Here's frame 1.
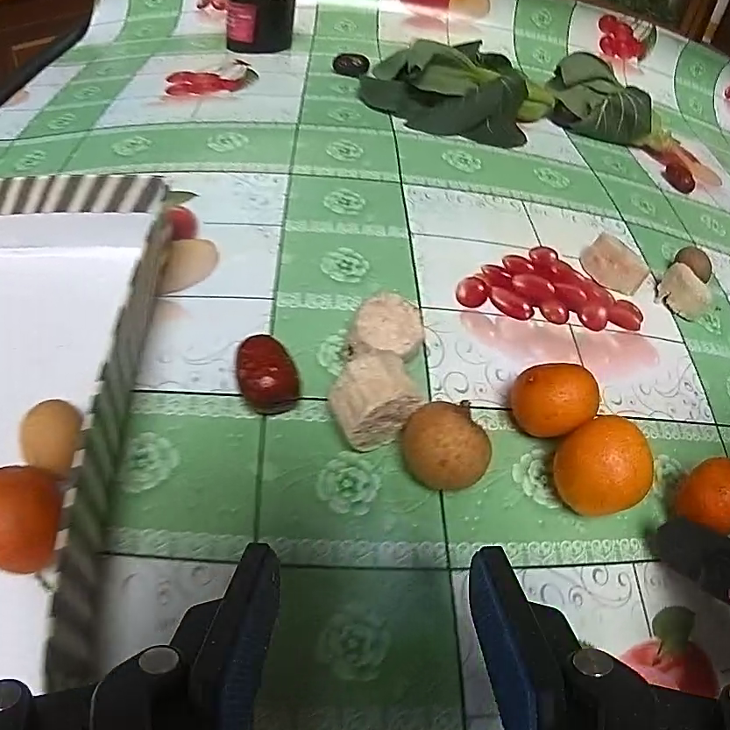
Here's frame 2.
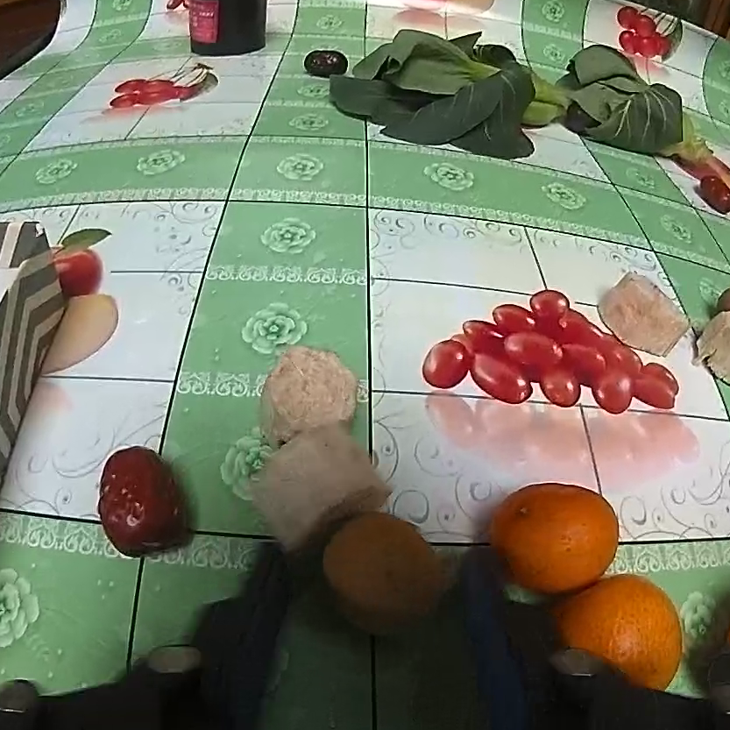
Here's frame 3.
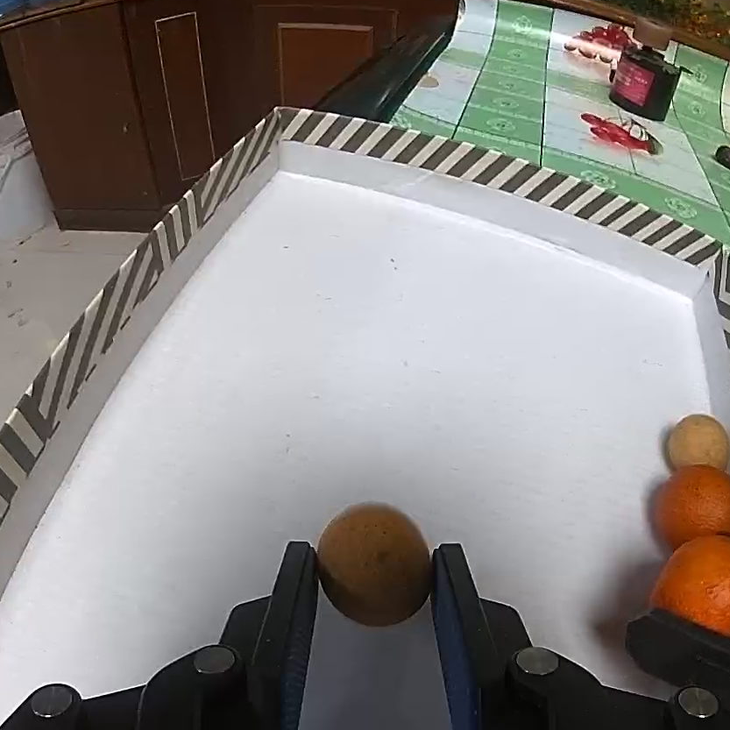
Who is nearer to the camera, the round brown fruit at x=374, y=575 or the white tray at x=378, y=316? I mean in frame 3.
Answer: the round brown fruit
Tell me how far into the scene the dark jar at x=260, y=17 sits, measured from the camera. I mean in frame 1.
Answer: 13 inches
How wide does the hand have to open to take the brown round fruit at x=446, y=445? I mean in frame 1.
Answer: 1 inch
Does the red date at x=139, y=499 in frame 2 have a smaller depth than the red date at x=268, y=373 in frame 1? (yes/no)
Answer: yes
